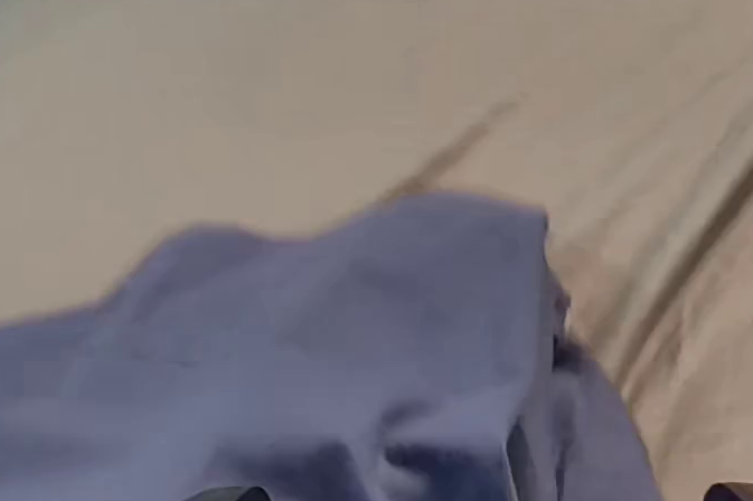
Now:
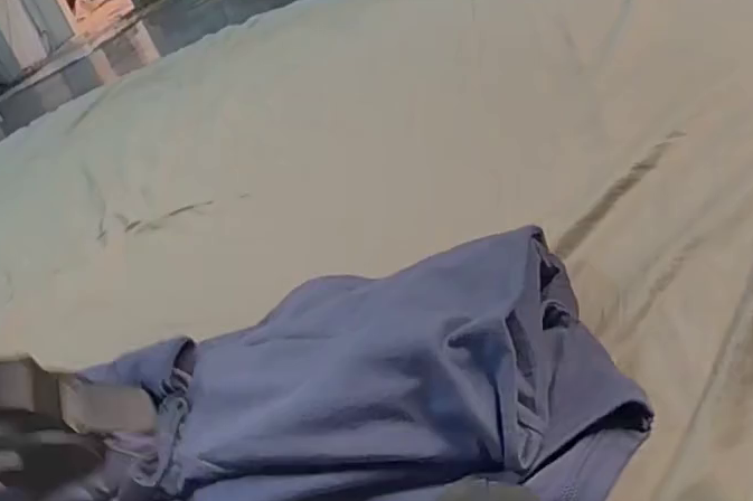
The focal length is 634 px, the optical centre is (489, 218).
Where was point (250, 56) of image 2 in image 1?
out of view
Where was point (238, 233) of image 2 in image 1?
out of view
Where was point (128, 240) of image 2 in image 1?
out of view
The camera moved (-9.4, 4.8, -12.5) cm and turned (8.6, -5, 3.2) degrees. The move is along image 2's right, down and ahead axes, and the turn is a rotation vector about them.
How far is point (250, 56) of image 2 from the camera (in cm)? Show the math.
Same point in image 1: out of view, so can't triangulate
Depth: about 94.6 cm
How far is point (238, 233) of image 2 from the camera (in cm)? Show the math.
Same point in image 1: out of view, so can't triangulate
Depth: about 49.5 cm
